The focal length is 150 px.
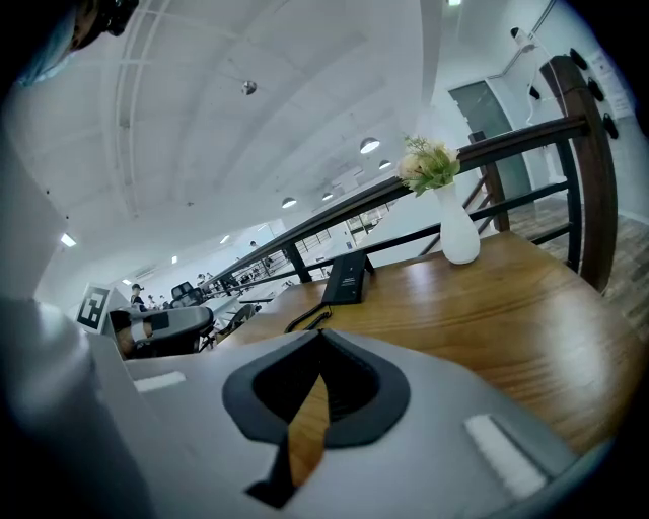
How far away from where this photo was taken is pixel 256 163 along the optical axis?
160.31 inches

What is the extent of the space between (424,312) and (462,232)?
0.25 meters

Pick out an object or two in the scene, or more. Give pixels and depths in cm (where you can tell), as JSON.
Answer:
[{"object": "vase", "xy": [457, 230], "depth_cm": 34.0}, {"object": "telephone", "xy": [347, 276], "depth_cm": 49.6}, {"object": "cord", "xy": [296, 320]}]

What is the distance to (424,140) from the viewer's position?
25.8 centimetres

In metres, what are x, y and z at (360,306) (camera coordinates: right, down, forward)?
(0.106, 0.142, 0.425)

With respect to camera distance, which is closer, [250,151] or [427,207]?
[427,207]

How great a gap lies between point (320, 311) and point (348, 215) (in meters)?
0.51

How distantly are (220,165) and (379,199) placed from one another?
4792 millimetres

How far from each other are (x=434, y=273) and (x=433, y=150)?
0.34 m

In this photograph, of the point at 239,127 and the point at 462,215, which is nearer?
the point at 462,215

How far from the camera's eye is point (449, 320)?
237 mm

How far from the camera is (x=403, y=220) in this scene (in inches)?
77.55

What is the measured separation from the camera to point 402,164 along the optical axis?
32.9cm

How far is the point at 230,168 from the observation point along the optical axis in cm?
372.4

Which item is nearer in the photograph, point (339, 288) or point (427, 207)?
point (339, 288)

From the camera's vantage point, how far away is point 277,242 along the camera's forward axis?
1045 mm

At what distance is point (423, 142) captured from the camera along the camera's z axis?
257 mm

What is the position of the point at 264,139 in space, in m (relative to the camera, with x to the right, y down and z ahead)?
(-1.607, -3.200, 3.390)
